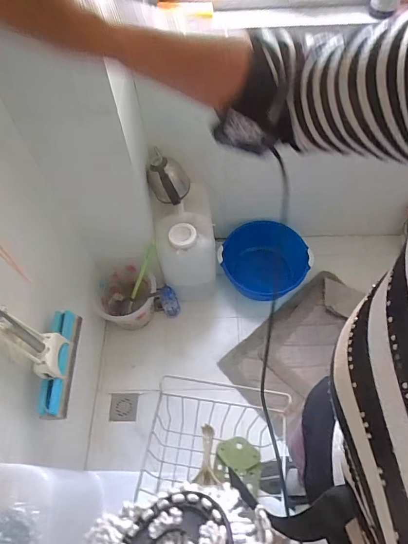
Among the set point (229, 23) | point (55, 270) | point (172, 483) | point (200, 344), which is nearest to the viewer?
point (172, 483)

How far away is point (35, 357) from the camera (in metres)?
0.87

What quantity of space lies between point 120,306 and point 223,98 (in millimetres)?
1198

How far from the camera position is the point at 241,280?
150.9 centimetres

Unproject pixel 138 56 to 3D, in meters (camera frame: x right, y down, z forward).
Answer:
(-0.056, -0.183, 0.314)

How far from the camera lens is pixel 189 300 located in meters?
1.53

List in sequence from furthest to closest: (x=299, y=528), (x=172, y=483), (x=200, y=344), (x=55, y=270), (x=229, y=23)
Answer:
(x=200, y=344)
(x=55, y=270)
(x=229, y=23)
(x=172, y=483)
(x=299, y=528)

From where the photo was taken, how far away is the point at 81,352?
53.81 inches

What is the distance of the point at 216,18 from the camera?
110.3 cm

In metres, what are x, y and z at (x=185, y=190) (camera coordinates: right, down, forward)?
(-0.065, -0.281, 1.283)

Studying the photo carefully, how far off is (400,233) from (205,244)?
3.285 ft

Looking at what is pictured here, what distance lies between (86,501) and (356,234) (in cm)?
146.5

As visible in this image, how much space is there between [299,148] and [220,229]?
1.35 m

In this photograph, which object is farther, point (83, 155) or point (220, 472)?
point (83, 155)

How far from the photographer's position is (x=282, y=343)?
1.46 meters

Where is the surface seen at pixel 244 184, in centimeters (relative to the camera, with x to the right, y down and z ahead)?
(15.8, -34.1, 143.6)

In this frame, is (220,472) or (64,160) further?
(64,160)

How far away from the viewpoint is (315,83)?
329 millimetres

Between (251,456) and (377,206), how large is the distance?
3.994 feet

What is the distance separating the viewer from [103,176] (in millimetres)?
1159

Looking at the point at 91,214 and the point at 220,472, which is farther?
the point at 91,214

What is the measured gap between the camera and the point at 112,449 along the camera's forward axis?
4.372 ft

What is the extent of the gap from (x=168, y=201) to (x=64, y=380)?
26.04 inches
